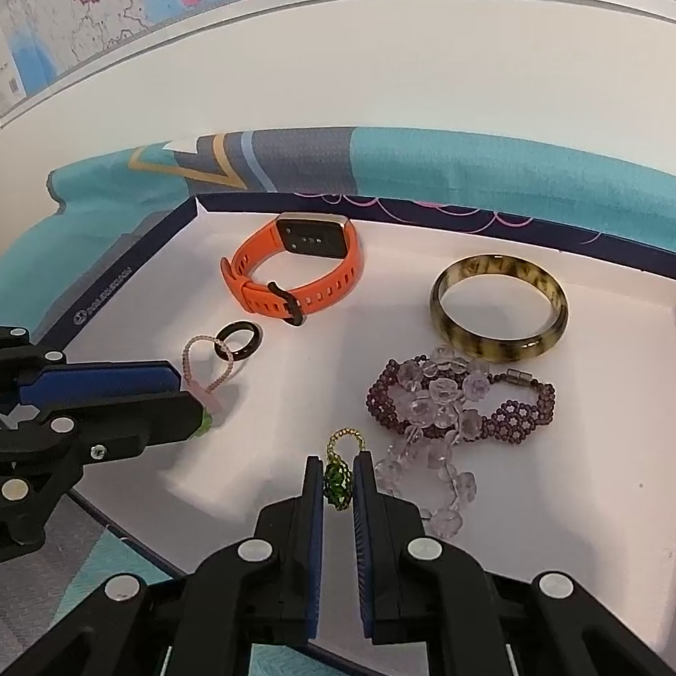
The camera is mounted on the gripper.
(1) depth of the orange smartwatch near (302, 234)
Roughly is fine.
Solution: About 22 centimetres from the camera.
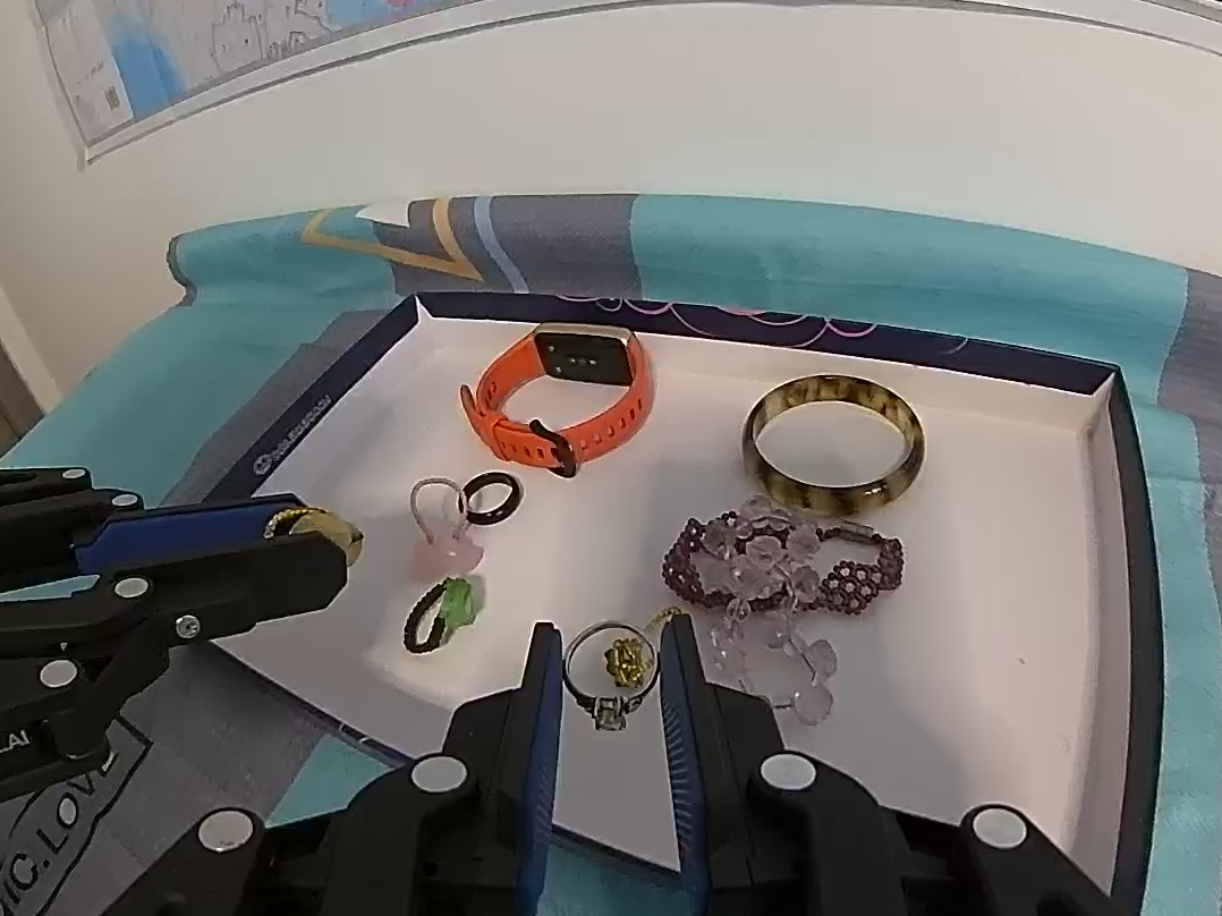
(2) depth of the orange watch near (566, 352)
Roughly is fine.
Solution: About 27 centimetres from the camera.
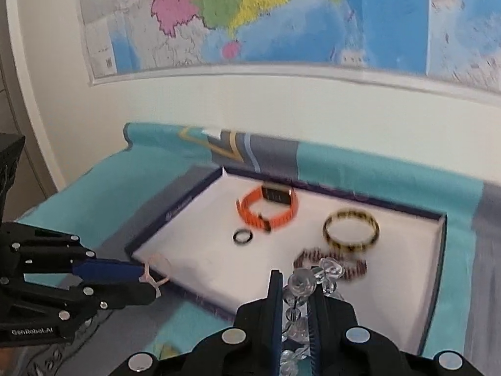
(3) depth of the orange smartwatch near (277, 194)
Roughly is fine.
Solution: About 36 centimetres from the camera.
